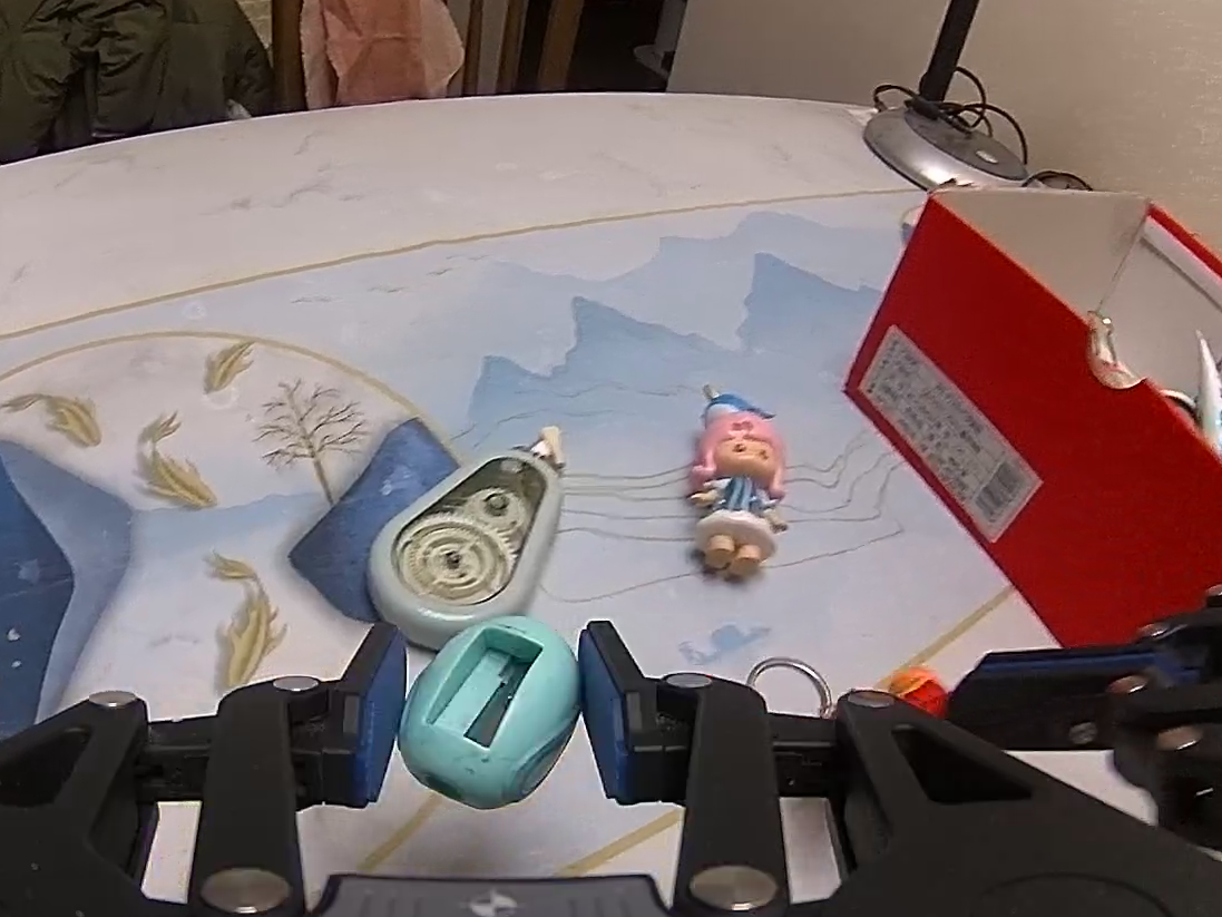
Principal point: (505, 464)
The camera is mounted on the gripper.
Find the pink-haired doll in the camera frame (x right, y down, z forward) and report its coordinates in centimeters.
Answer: (8.6, 1.0, 28.4)
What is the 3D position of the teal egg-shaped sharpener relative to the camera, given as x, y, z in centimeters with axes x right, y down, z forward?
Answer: (0.0, 4.5, 13.6)
